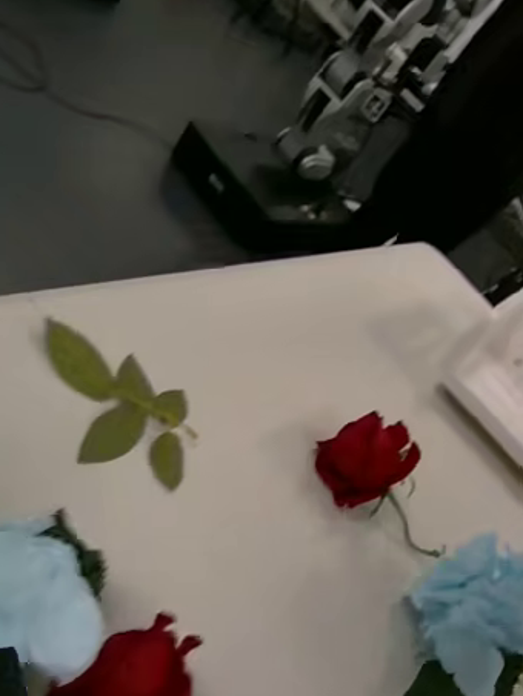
The range from the camera to the surface at (x=346, y=260) is 894 millimeters.
Looking at the surface at (x=69, y=366) and the surface at (x=405, y=135), the camera sits closer to the surface at (x=69, y=366).
The distance from the surface at (x=96, y=51) to the surface at (x=373, y=644) is 2986 millimeters.
The z-distance from the camera to the surface at (x=96, y=51) is 2829 millimeters.
The surface at (x=405, y=135) and the surface at (x=346, y=260) are 1004 millimeters apart.
Along the camera's viewing axis, the surface at (x=408, y=301) is 918 millimeters out.
The segment joining the surface at (x=408, y=301) and the surface at (x=69, y=366) has a length of 595 millimeters.
